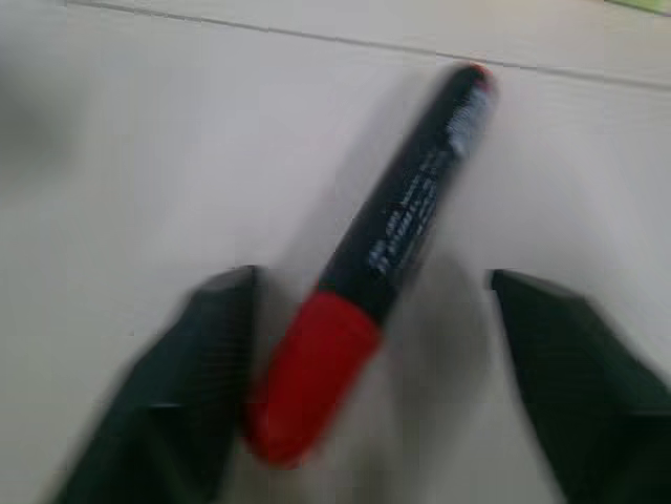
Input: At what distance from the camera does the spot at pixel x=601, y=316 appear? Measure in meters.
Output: 0.070 m
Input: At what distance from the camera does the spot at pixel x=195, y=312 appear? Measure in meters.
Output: 0.073 m
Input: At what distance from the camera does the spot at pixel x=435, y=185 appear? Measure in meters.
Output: 0.102 m
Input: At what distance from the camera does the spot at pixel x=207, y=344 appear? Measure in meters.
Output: 0.069 m
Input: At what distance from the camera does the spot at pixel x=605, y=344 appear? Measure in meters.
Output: 0.066 m
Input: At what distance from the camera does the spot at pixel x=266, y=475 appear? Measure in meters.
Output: 0.088 m
